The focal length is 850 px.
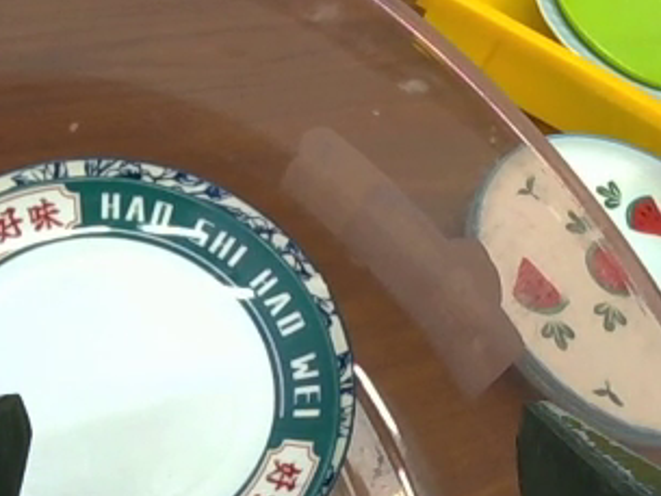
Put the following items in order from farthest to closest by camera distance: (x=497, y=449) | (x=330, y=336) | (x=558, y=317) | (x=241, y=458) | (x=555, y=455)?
(x=497, y=449), (x=330, y=336), (x=241, y=458), (x=558, y=317), (x=555, y=455)

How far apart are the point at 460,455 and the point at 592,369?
12.1cm

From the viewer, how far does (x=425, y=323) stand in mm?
400

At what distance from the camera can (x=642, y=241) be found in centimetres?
53.6

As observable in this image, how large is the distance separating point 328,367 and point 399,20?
156 millimetres

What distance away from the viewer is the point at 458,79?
13.27 inches

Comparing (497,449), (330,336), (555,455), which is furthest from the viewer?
(497,449)

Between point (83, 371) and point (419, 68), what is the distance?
0.623ft

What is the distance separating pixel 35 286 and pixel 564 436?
0.298 metres

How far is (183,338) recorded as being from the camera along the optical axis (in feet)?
1.256

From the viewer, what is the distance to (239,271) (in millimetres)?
407

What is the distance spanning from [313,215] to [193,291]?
7.1 centimetres

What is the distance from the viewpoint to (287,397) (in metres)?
0.380

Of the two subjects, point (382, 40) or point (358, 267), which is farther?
point (358, 267)

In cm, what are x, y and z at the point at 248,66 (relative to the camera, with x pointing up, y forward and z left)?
(8.3, 38.9, 3.8)

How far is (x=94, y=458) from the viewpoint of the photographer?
34.1 centimetres

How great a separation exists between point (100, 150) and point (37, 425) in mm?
169

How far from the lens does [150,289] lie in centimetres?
39.1

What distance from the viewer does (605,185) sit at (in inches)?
21.58

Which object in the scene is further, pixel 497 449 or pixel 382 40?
pixel 497 449

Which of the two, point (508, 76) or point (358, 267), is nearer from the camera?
point (358, 267)

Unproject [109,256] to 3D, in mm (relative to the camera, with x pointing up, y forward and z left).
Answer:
(-4, 391, 103)

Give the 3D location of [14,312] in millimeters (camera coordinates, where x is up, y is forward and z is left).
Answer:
(-28, 362, 137)
